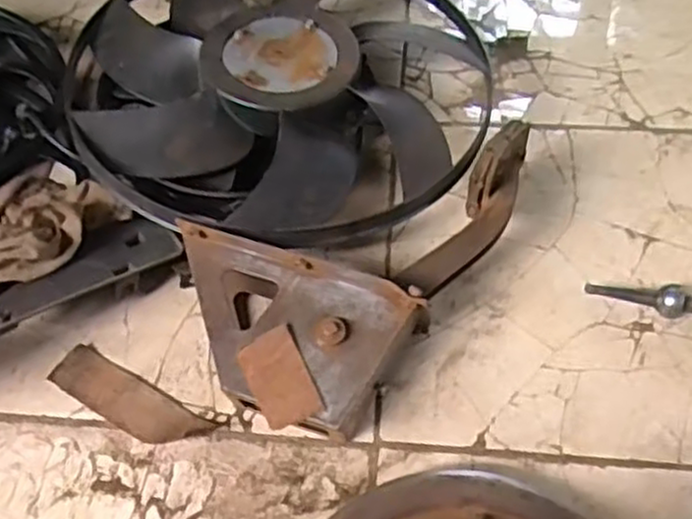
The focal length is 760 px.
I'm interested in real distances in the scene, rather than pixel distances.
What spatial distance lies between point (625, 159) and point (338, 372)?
0.42m

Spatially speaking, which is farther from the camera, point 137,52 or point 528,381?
point 137,52

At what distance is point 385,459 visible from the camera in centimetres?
68.1

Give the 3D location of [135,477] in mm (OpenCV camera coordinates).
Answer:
(-188, 194, 676)

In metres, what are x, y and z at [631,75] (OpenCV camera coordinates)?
(0.334, -0.215, 0.902)

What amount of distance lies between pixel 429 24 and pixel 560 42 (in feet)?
0.53

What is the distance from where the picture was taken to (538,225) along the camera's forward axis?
0.80 meters

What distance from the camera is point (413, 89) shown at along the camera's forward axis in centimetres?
90.7

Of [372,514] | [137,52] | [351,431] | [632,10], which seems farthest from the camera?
[632,10]

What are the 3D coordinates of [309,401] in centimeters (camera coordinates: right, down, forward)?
(-3.1, 12.0, 64.6)

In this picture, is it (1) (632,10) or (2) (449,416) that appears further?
(1) (632,10)

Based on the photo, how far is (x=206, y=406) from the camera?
2.330 ft

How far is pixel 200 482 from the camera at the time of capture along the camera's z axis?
2.207 feet

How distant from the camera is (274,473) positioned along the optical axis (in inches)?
26.70

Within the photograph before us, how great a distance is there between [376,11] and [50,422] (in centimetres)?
63.0

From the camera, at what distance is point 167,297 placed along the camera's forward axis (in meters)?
0.76

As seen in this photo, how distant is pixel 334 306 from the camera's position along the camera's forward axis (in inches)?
26.76

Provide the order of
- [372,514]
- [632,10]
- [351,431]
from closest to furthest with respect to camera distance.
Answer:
1. [372,514]
2. [351,431]
3. [632,10]

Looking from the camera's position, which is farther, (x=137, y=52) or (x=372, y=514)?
(x=137, y=52)

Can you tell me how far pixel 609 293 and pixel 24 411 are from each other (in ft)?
1.85

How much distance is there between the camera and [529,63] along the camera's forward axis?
922 millimetres

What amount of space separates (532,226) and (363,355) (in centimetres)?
25.6

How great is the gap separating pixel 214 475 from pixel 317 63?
16.67 inches
